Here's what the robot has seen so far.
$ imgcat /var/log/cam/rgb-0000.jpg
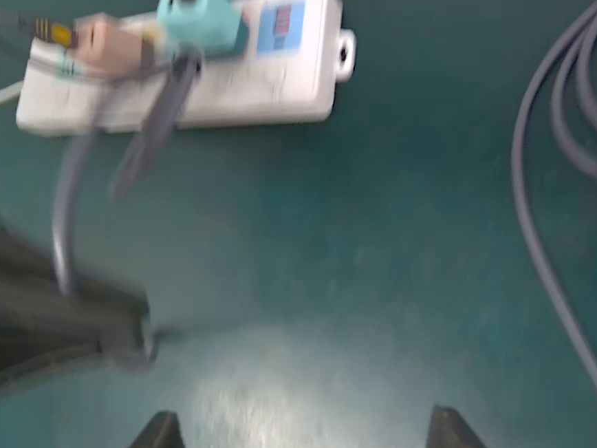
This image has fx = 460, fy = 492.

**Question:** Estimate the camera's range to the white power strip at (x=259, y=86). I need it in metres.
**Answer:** 0.300 m

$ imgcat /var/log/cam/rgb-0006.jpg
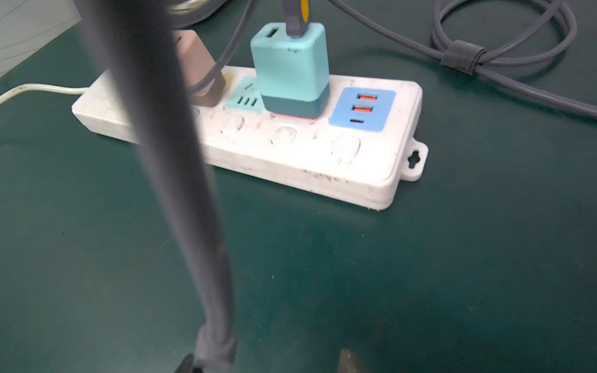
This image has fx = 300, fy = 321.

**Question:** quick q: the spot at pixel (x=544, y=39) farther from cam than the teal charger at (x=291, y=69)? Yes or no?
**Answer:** Yes

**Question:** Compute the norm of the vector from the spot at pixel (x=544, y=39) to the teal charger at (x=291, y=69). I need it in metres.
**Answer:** 0.206 m

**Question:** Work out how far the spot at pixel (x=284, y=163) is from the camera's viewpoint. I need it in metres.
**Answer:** 0.197 m

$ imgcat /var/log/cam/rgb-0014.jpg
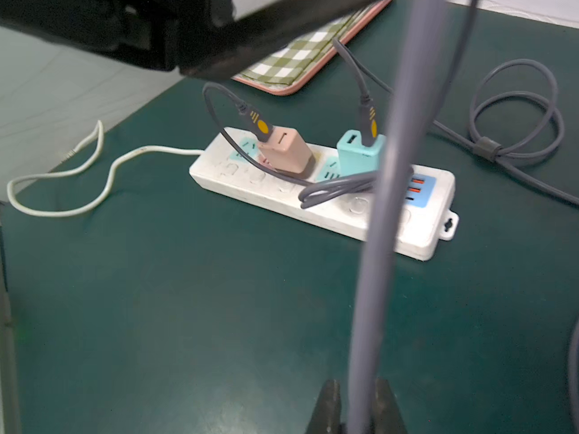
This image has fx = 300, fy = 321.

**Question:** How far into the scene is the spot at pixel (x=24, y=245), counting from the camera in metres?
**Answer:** 0.496 m

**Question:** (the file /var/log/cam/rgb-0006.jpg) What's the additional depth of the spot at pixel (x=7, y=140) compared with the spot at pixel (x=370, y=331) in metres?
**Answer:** 0.169 m

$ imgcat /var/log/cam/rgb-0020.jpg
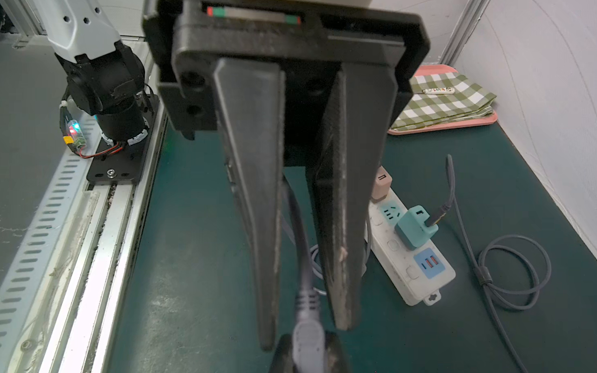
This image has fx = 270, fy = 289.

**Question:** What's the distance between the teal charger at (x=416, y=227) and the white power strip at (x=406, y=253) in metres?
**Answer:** 0.040 m

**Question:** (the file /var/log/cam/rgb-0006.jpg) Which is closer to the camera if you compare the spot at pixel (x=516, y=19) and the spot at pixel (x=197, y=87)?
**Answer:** The spot at pixel (x=197, y=87)

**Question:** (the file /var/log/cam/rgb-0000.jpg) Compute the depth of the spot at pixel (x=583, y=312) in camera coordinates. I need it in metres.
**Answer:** 0.227 m

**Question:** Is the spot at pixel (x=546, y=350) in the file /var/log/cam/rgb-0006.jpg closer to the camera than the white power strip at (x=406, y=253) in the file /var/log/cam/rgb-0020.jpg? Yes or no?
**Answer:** Yes

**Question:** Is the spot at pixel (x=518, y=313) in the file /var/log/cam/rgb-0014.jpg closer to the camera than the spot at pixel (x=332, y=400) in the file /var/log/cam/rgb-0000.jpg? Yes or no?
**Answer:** Yes

